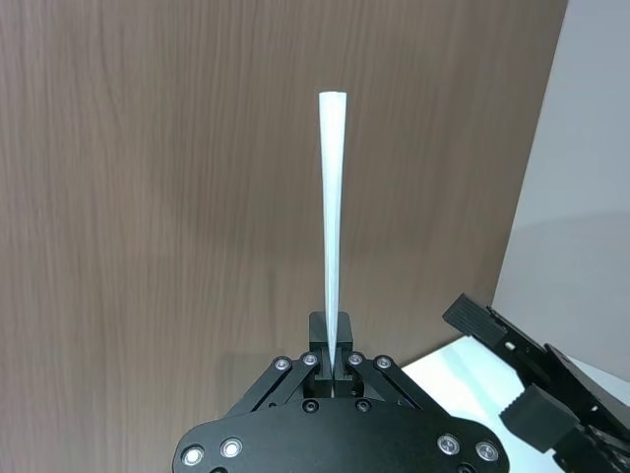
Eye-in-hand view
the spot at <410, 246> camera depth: 49.0 cm.
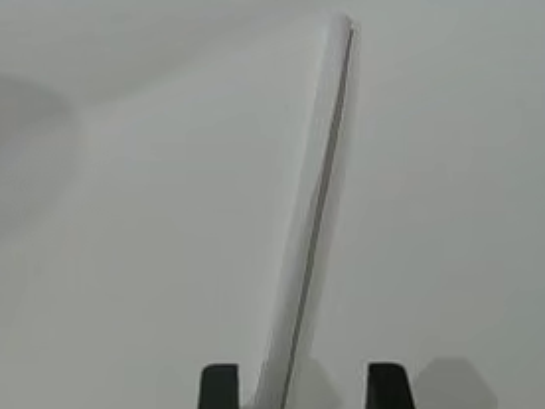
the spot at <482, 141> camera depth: 26.0 cm.
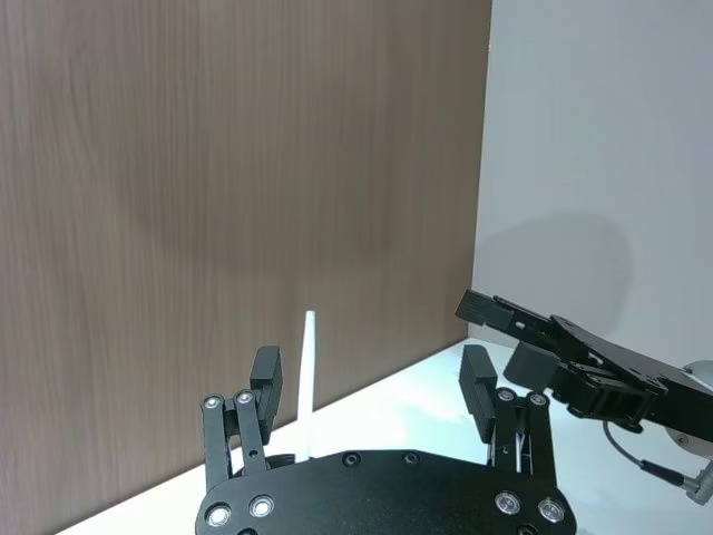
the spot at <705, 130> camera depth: 55.7 cm.
